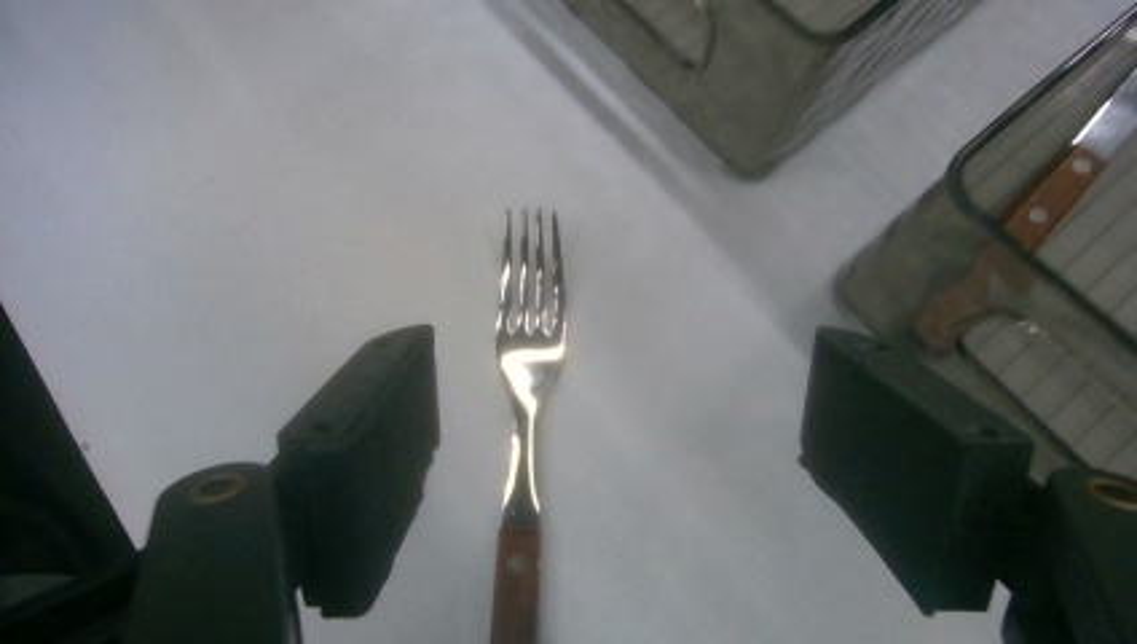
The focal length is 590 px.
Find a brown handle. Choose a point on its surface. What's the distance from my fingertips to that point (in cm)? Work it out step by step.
Where the fingertips would meet: at (613, 356), depth ~ 11.2 cm
Brown handle: at (518, 540), depth ~ 18.3 cm
Ahead = object depth - fingertip depth = 18.3 - 11.2 = 7.1 cm
Right of the fingertips ~ -2.4 cm
Down from the fingertips ~ 6.2 cm
Distance = sqrt(ahead**2 + right**2 + down**2) = sqrt(7.1**2 + (-2.4)**2 + 6.2**2) = 9.7 cm
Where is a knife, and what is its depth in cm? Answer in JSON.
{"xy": [953, 307], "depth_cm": 16.0}
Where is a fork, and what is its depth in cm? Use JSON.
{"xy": [532, 304], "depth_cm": 21.1}
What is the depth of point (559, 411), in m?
0.20
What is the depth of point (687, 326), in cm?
20.8
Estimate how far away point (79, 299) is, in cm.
21.8
